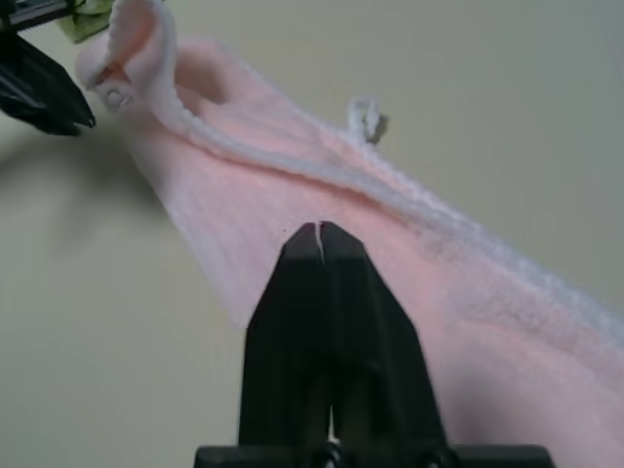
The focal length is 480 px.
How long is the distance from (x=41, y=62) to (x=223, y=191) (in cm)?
12.6

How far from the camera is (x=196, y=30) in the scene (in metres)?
0.404

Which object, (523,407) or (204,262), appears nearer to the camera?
(523,407)

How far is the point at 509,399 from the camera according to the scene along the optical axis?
0.648ft

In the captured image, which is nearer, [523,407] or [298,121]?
[523,407]

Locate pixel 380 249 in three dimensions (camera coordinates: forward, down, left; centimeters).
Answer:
(24.0, 0.7, -3.4)

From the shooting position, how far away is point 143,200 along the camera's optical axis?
0.316 metres

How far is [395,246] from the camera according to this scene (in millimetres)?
239

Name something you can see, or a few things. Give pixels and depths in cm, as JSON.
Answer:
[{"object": "pink cloth", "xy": [263, 199], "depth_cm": 26.7}]

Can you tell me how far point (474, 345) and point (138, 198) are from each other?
0.751ft

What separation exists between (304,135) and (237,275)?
9.4 cm

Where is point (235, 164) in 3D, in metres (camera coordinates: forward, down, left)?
(0.282, -0.042, 0.046)

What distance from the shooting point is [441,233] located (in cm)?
23.0

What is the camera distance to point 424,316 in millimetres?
222

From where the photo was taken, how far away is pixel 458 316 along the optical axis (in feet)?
0.711

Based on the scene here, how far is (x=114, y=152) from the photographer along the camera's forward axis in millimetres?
350

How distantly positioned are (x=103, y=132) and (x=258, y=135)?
0.155 meters
